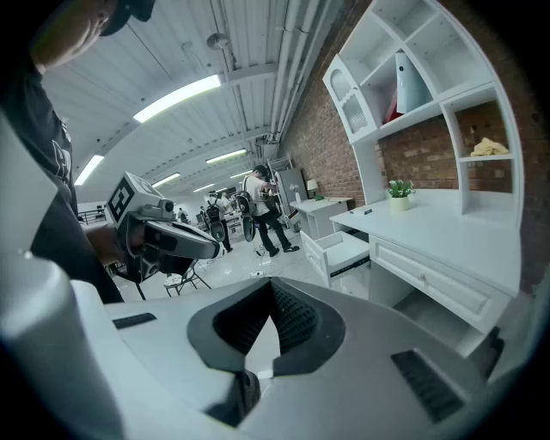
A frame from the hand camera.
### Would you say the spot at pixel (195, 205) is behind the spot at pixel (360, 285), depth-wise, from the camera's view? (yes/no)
yes

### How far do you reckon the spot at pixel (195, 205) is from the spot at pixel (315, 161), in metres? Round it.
4.0 m

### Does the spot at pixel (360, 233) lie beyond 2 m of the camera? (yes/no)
no

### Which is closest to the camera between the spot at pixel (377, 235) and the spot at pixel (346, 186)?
the spot at pixel (377, 235)

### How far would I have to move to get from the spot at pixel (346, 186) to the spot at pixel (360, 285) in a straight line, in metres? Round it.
1.3 m

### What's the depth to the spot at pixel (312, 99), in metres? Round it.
1.5 m

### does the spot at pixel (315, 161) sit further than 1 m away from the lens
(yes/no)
yes

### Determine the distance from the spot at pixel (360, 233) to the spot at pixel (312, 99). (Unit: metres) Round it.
2.0 m

